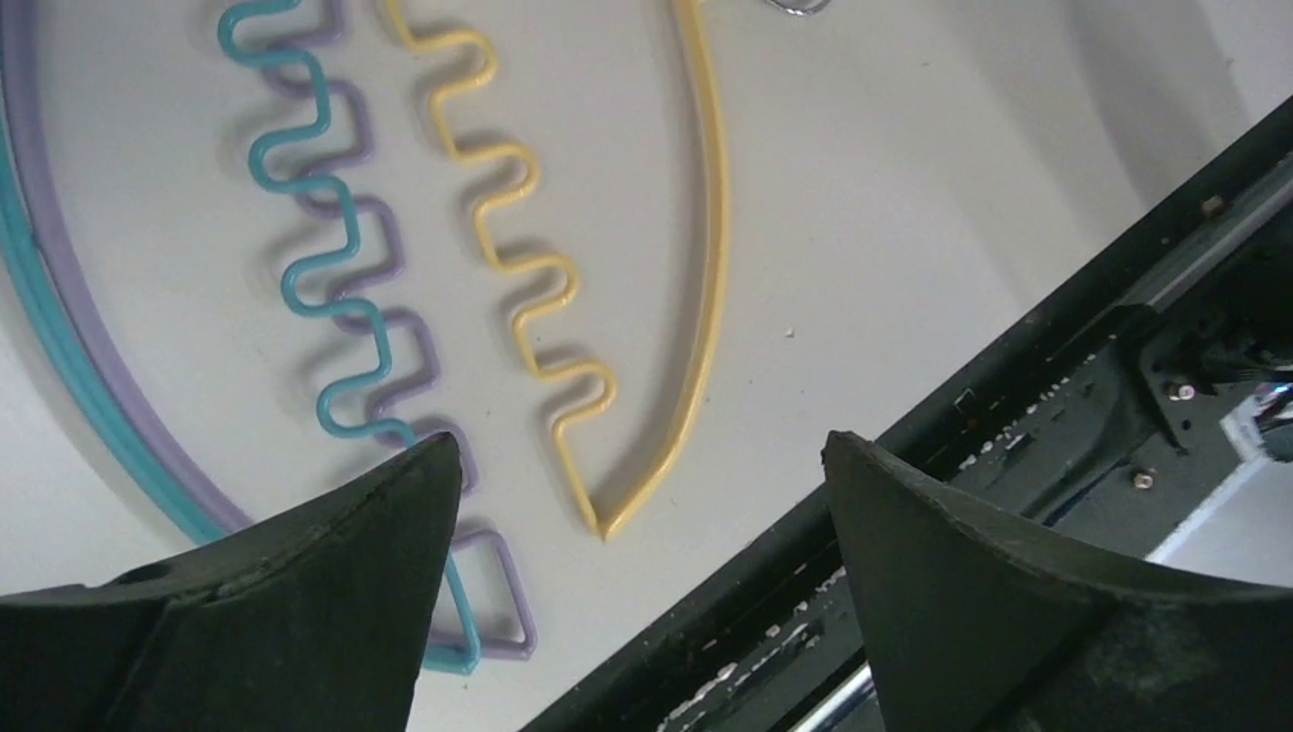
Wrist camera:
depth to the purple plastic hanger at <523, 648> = 11.1 inches.
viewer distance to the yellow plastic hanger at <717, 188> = 11.8 inches.
